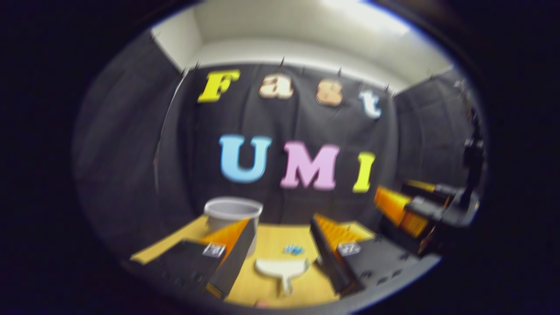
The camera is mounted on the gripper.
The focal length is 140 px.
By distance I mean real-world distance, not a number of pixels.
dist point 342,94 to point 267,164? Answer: about 31 inches
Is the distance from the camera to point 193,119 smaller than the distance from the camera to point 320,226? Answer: no
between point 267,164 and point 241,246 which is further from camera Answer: point 267,164
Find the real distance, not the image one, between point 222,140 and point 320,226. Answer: about 31 inches
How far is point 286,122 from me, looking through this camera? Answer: about 32 inches
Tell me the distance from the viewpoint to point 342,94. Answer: about 34 inches
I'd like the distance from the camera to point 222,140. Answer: about 31 inches
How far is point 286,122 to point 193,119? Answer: about 25 inches
